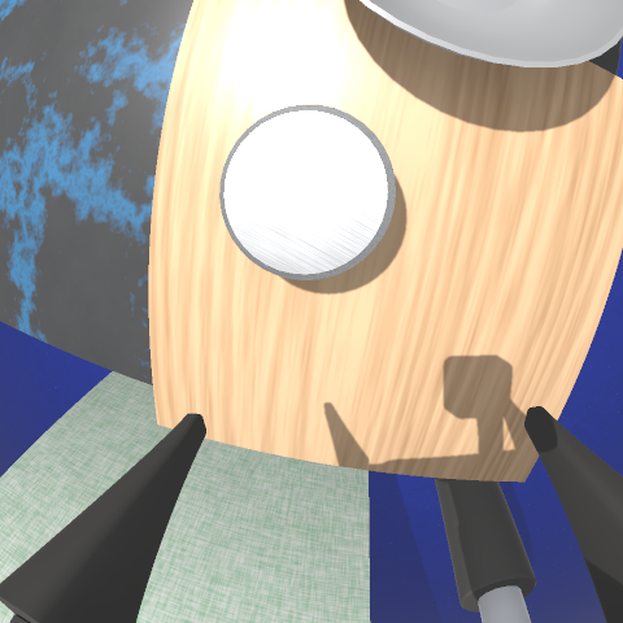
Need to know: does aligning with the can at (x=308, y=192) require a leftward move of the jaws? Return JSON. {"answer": true}
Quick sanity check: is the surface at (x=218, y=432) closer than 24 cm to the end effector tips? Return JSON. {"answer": true}
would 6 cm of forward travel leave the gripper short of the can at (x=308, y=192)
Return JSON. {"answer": true}
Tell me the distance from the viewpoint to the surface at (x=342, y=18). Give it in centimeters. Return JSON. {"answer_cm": 15.9}
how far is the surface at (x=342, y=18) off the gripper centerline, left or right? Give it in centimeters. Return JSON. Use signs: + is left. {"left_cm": 1.1}
